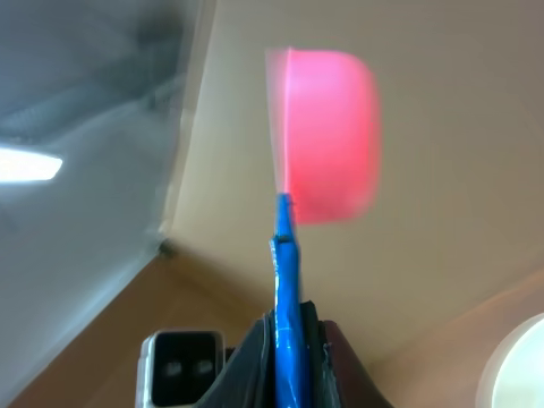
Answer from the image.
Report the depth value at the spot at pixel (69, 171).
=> Approx. 271.7 cm
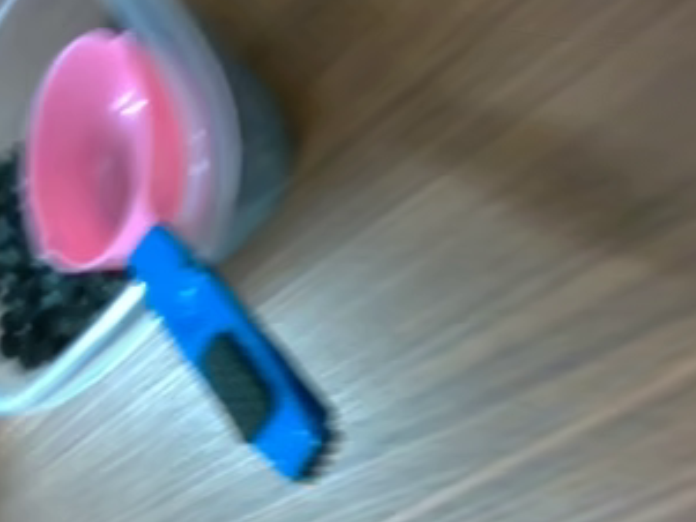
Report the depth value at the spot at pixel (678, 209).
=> Approx. 21.5 cm
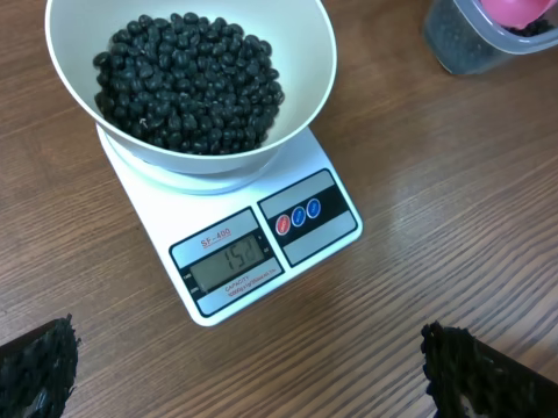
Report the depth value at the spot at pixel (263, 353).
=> Approx. 27.2 cm
